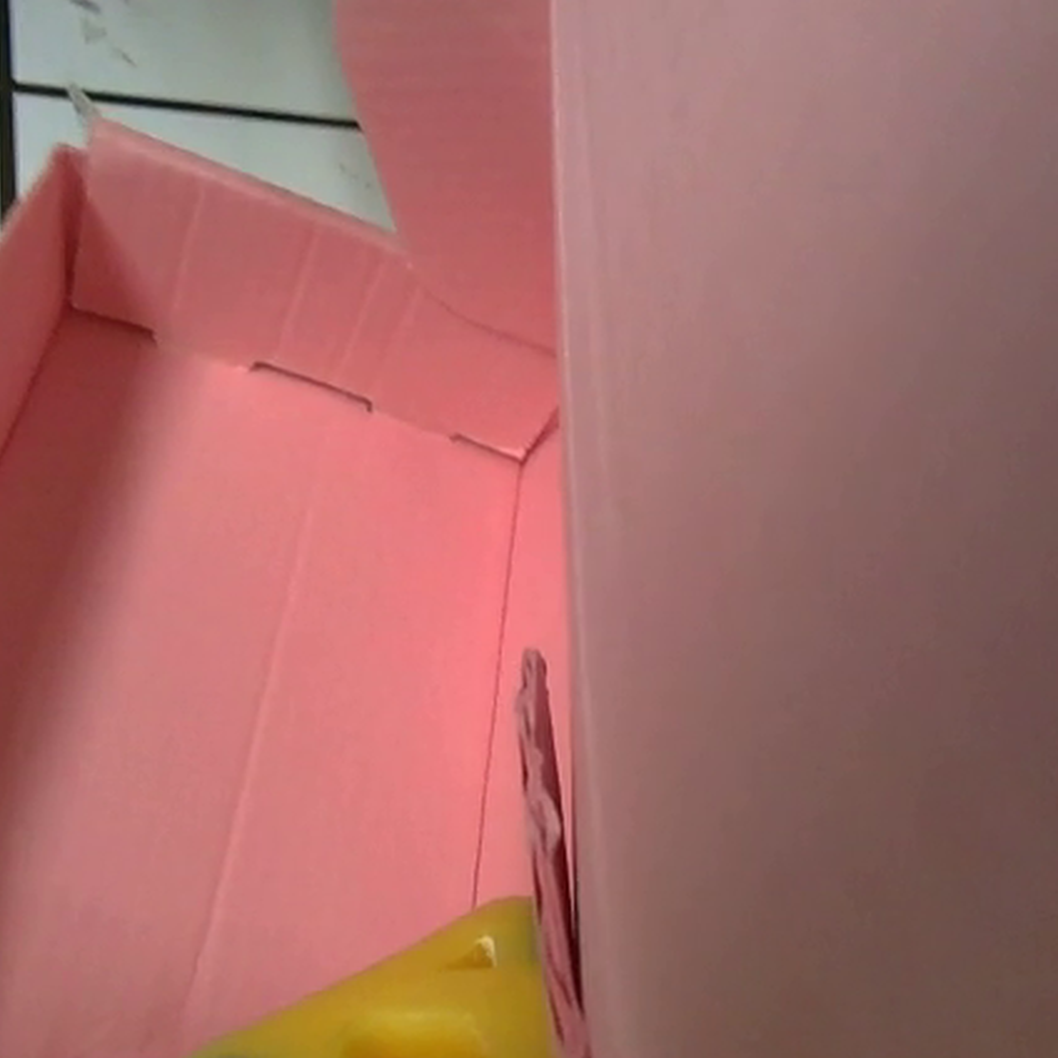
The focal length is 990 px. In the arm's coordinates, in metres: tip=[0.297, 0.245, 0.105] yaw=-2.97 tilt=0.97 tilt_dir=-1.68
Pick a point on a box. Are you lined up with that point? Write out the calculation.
Box: pixel (143, 684)
Going straight down, the gripper lands at: (385, 1021)
Error right in the image ≈ -0.048 m
Error up in the image ≈ 0.056 m
Image right, in the arm's axes = (cos(yaw), sin(yaw)) = (cos(-2.97), sin(-2.97)) = (-0.985, -0.171)
Image up, in the arm's axes = (-sin(yaw), cos(yaw)) = (0.171, -0.985)
Move = error right × image right + error up × image up = -0.048 × (-0.985, -0.171) + 0.056 × (0.171, -0.985) = (0.057, -0.047) m
Target = tip + move = (0.297, 0.245) + (0.057, -0.047) = (0.354, 0.198) m
Length of the move = √(0.057² + (-0.047)²) = 0.074 m
Lined up (within 0.02 m)? 0.074 ≥ 0.02, so no
